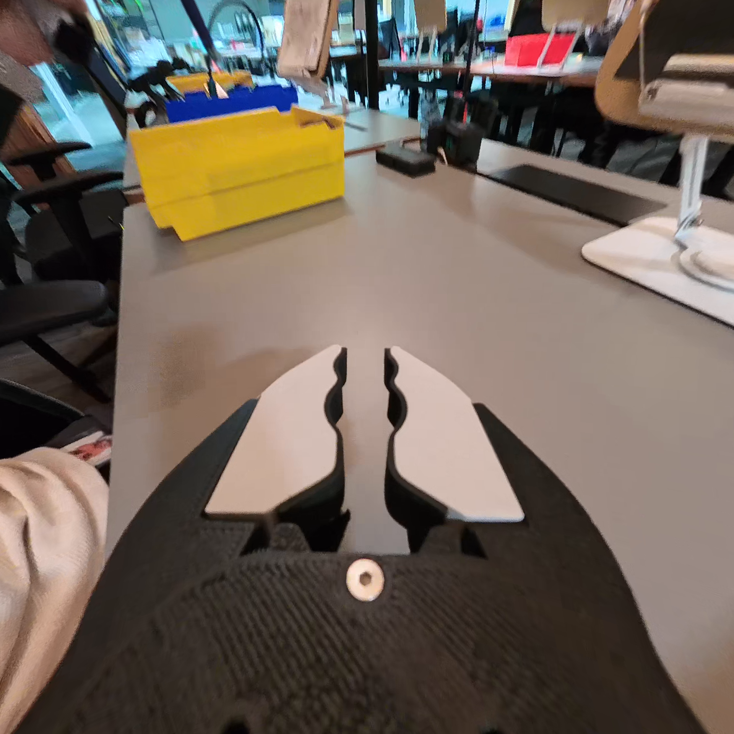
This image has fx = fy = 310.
- The point at <156, 202> or the point at <663, 476>: which one is farther away from the camera?
- the point at <156, 202>
- How big is the depth gap between the point at <390, 309> and the point at <712, 589>?
- 16.2 cm
- quick q: the point at <34, 135> farther from cam than the point at <320, 296>?
- yes
- Find the depth of the point at <655, 5>.
- 24.0 cm
